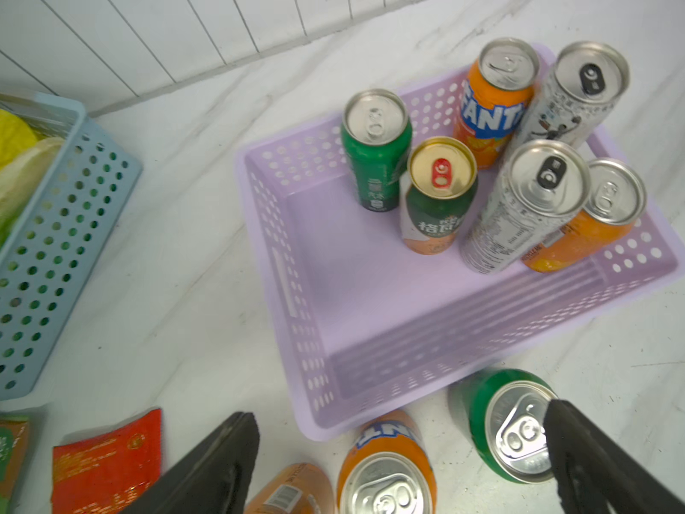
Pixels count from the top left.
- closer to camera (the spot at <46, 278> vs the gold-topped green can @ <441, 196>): The gold-topped green can @ <441, 196>.
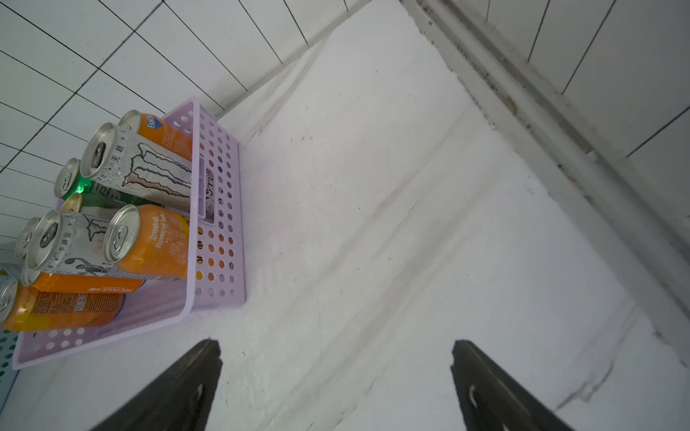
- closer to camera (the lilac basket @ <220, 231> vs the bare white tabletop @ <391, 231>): The bare white tabletop.
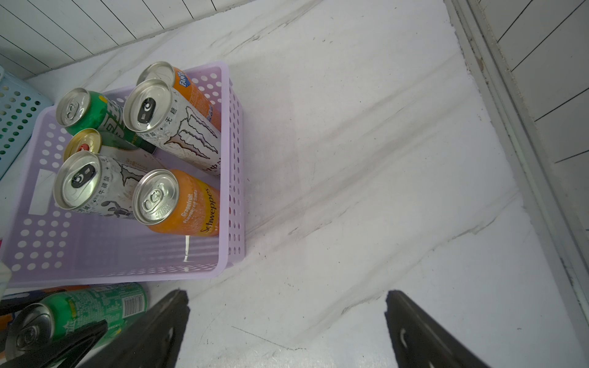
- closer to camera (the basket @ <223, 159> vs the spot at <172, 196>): The spot at <172, 196>.
